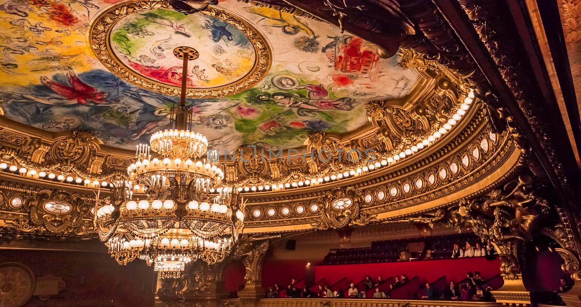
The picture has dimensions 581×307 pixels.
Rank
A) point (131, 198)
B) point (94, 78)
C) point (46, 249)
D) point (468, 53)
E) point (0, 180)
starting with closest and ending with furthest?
point (468, 53) → point (131, 198) → point (94, 78) → point (0, 180) → point (46, 249)

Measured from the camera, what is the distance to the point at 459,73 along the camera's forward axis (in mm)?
2920

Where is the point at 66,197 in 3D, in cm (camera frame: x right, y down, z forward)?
(-859, 168, 1395)

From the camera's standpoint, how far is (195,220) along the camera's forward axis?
7.71 m

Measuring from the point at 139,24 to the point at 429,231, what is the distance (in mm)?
11801

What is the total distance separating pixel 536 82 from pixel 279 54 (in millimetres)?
6530

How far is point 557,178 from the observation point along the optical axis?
4.96 m

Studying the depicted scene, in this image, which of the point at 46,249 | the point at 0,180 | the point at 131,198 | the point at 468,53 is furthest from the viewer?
the point at 46,249

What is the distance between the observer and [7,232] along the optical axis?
12898 mm

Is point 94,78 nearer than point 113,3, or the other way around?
point 113,3

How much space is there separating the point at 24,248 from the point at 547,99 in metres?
17.4

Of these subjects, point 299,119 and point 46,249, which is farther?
point 46,249

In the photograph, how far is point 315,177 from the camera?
14.0 meters

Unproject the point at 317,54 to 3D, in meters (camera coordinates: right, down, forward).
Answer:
(0.64, -2.37, 8.77)

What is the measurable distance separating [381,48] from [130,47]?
7.60m

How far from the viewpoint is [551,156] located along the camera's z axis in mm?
4199

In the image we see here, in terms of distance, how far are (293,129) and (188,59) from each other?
5.05 m

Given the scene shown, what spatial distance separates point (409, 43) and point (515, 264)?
839cm

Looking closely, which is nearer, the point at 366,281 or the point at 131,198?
the point at 131,198

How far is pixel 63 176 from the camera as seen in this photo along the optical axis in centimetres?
1327

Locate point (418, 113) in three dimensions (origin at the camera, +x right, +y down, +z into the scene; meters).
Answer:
(3.61, -1.13, 10.31)

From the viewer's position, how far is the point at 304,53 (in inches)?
344

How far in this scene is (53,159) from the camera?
13047 millimetres
